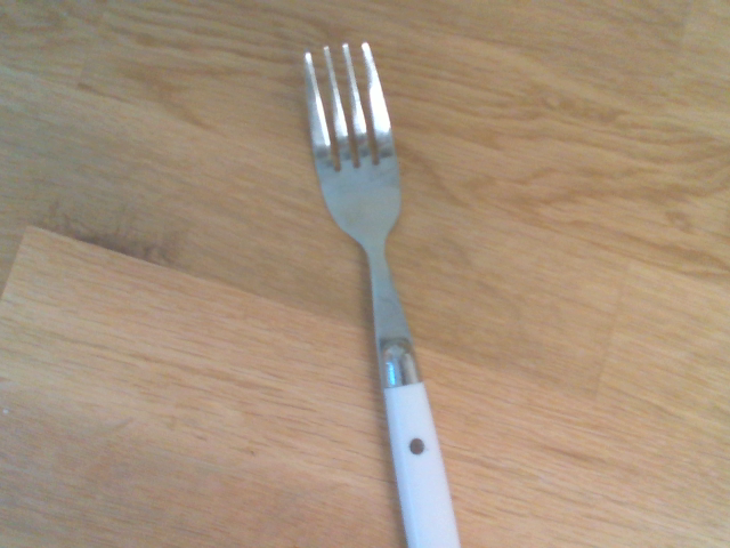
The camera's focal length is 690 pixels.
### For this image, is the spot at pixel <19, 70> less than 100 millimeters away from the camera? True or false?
False

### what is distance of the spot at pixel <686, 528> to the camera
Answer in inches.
8.9 inches

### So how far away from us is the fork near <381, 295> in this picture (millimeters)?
229 millimeters

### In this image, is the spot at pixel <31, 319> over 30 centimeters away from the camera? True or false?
False

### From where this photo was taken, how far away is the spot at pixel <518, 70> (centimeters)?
24.5 centimeters

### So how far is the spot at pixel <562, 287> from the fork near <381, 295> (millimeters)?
62 millimeters

